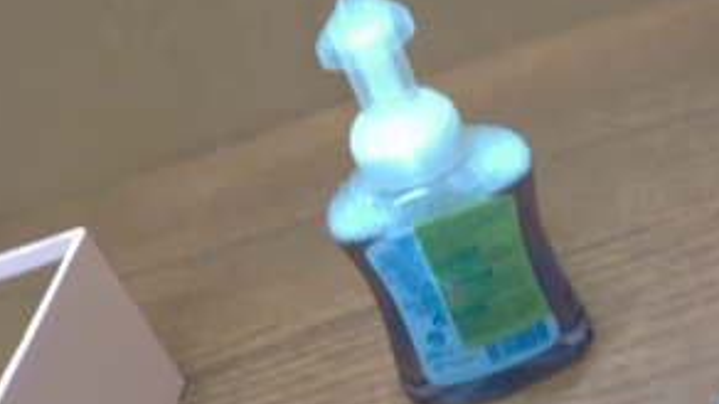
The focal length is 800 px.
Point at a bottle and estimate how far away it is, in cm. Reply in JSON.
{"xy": [437, 220], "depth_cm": 29.0}
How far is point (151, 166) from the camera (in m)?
0.689
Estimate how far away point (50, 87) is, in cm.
66.3
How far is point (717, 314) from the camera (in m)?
0.319
